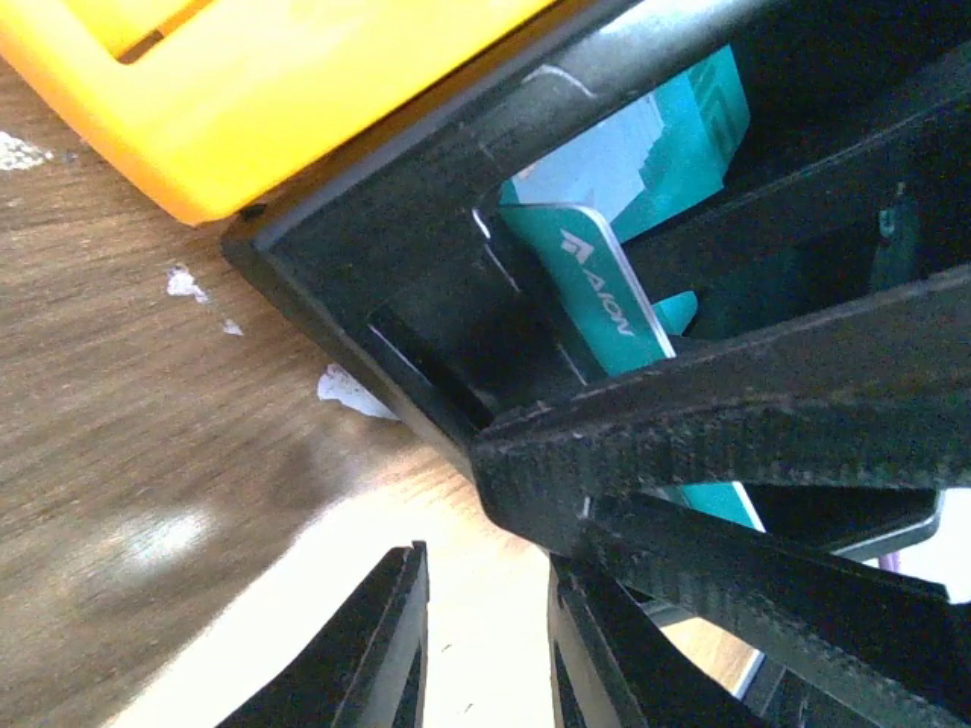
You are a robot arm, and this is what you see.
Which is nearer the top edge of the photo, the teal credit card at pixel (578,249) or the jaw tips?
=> the teal credit card at pixel (578,249)
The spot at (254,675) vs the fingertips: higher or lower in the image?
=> lower
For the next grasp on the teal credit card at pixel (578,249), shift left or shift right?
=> right
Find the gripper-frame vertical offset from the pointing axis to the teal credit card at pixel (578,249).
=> up 5.0 cm
